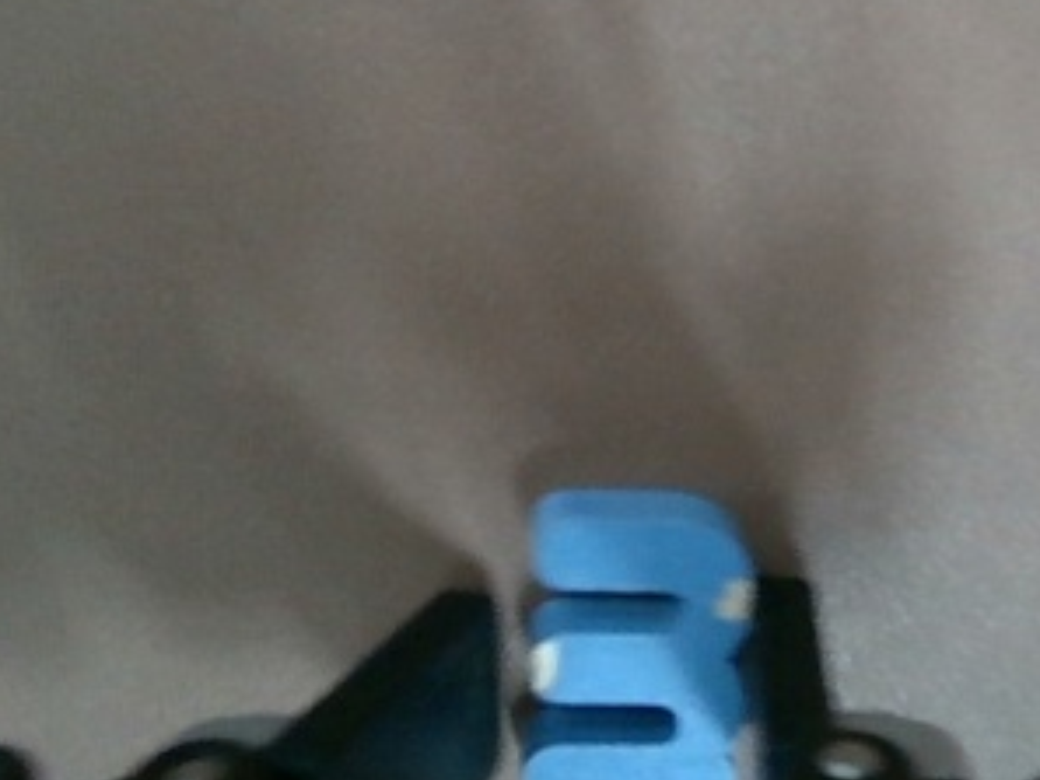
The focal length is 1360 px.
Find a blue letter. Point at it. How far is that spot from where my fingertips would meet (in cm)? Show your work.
Where the fingertips would meet: at (608, 706), depth ≈ 16.4 cm
Blue letter: at (646, 662), depth ≈ 14.6 cm
Ahead = object depth − fingertip depth = 14.6 − 16.4 = -1.8 cm
Right of the fingertips ≈ 0.5 cm
Down from the fingertips ≈ -1.2 cm
Distance = √(ahead² + right² + down²) = √((-1.8)² + 0.5² + (-1.2)²) = 2.2 cm
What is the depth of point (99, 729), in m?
0.148
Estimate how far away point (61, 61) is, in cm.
13.3
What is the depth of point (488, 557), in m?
0.149
